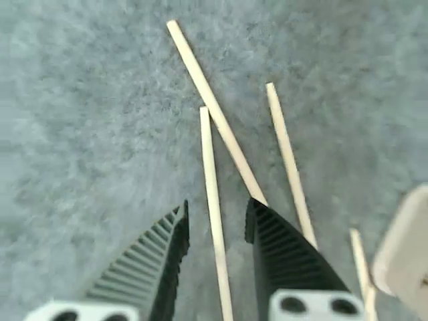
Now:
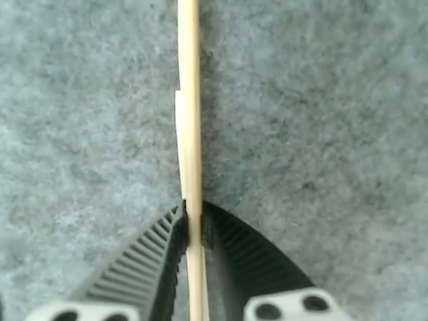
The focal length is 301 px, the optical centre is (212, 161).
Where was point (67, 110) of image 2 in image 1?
[86, 118]
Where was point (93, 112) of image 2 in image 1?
[105, 122]
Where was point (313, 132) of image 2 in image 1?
[263, 156]
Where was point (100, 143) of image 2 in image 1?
[105, 145]
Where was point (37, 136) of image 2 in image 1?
[57, 134]
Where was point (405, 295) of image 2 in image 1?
hidden
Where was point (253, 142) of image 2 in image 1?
[220, 158]
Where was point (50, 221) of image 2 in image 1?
[50, 206]
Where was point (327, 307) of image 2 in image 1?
on the gripper
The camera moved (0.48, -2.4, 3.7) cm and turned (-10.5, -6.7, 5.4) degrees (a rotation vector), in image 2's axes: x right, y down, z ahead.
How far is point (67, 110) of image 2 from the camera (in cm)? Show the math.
Same point in image 1: (86, 118)
Lens distortion: small
Corrected for the turn = (86, 118) rotated by (10.5, 6.7, -5.4) degrees = (116, 73)
Parallax in x = 116 - 67 = 49 px
Pixels from centre = 116 - 212 = -96 px
Depth = (focal length × move right - pixels from centre × move ahead) / parallax = (301 × 0.48 - (-96) × 3.7) / 49 = (144.48 - (-355.2)) / 49 = 499.68 / 49 = 10.2 cm
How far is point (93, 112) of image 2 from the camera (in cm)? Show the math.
Same point in image 1: (105, 122)
Lens distortion: small
Corrected for the turn = (105, 122) rotated by (10.5, 6.7, -5.4) degrees = (134, 75)
Parallax in x = 134 - 93 = 41 px
Pixels from centre = 134 - 212 = -78 px
Depth = (focal length × move right - pixels from centre × move ahead) / parallax = (301 × 0.48 - (-78) × 3.7) / 41 = (144.48 - (-288.6)) / 41 = 433.08 / 41 = 10.6 cm
